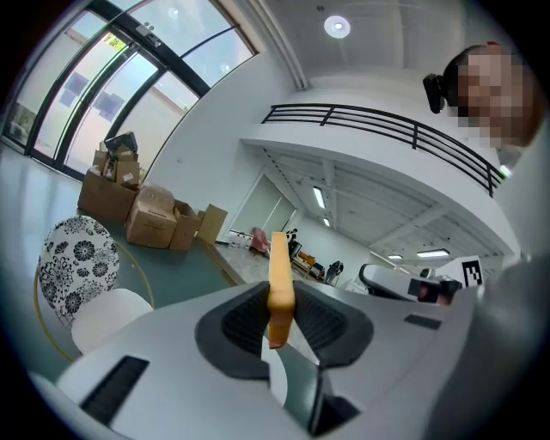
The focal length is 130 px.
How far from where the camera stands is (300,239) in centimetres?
683.6

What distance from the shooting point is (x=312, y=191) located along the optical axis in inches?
156.22

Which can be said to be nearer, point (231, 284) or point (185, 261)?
point (185, 261)

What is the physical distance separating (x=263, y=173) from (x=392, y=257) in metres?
5.596

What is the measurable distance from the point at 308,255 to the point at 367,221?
11.622 feet

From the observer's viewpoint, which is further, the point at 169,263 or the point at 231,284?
the point at 231,284

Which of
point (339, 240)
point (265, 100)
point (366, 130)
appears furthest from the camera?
point (339, 240)

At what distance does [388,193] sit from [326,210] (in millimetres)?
2856

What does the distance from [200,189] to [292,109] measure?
267.6cm

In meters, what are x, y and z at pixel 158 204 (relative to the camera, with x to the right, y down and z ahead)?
(-1.636, -0.208, 1.422)

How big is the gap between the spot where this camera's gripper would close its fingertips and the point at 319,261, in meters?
6.776

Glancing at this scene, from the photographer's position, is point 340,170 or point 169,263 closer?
point 169,263

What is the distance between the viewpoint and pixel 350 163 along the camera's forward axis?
153.4 centimetres

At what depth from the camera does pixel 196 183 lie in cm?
235.0

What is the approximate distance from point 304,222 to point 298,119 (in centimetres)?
531.8

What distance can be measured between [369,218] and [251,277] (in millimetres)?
3439

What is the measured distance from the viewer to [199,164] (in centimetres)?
223.4

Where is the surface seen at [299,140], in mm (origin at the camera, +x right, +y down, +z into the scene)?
(351, -1222, 1816)

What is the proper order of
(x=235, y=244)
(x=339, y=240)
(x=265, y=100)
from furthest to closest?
1. (x=339, y=240)
2. (x=235, y=244)
3. (x=265, y=100)

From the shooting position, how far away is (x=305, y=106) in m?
2.235

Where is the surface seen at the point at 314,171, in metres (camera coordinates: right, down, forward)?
(0.841, -1.079, 2.771)

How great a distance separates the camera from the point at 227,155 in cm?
258.2

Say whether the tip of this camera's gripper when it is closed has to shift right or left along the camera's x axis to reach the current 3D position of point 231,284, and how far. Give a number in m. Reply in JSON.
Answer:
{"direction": "left", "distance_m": 0.726}

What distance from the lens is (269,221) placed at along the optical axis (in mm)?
5128

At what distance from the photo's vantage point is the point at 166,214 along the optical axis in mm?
1420

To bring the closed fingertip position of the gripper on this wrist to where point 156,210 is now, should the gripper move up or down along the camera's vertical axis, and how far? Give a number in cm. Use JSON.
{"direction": "up", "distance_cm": 16.9}

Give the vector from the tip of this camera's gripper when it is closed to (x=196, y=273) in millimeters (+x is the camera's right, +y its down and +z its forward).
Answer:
(-1077, 674, 1377)
